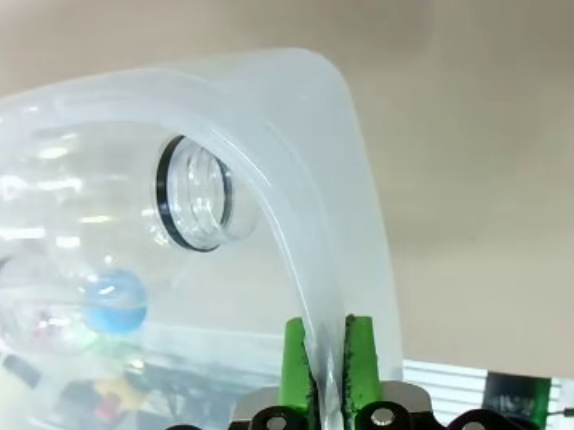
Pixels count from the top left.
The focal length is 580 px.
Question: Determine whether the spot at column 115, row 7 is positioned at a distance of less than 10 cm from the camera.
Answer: No.

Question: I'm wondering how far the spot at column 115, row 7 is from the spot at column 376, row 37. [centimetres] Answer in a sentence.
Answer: The spot at column 115, row 7 lies at a distance from the spot at column 376, row 37 of about 17.1 cm.

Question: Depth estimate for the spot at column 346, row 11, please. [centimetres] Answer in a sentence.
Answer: Measured from the camera, the spot at column 346, row 11 is 30.0 cm away.

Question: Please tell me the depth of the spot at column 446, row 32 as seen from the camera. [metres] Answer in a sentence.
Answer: From where the picture was taken, the spot at column 446, row 32 is about 0.286 m away.

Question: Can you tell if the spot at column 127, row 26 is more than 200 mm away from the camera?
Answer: Yes.

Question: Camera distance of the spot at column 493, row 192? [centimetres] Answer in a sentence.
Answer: The depth of the spot at column 493, row 192 is 33.6 cm.

